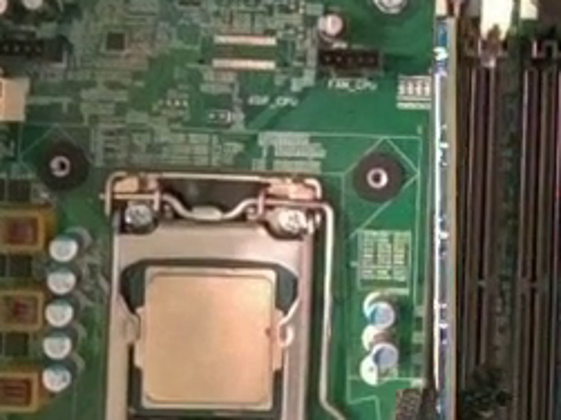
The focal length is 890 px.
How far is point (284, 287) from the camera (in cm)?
20.6
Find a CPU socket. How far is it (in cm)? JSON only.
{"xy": [208, 333], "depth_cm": 20.4}
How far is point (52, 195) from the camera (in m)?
0.209
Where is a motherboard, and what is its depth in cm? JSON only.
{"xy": [94, 244], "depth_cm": 20.7}
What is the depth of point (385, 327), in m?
0.202
